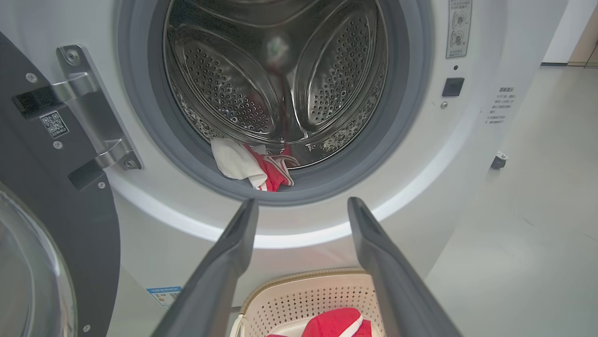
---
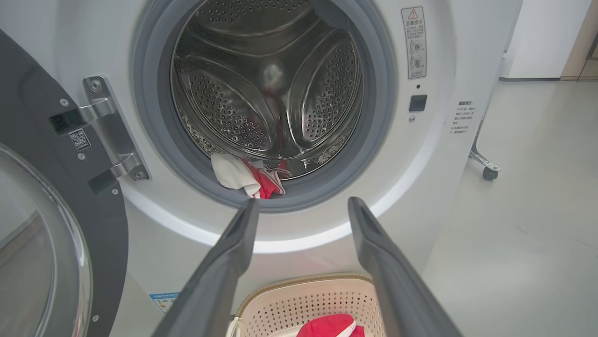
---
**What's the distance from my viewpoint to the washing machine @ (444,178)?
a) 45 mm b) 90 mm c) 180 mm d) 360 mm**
d) 360 mm

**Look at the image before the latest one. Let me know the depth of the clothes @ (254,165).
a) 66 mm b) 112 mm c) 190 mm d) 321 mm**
d) 321 mm

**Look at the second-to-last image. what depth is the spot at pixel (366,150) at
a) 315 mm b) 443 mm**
a) 315 mm

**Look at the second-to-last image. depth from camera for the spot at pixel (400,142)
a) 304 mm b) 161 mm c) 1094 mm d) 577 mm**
a) 304 mm

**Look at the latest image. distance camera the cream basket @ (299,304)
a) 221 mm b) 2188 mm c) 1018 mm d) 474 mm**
d) 474 mm

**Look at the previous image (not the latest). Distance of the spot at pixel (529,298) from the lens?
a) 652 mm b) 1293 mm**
a) 652 mm

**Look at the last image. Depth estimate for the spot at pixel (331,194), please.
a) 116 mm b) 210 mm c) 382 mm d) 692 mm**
c) 382 mm

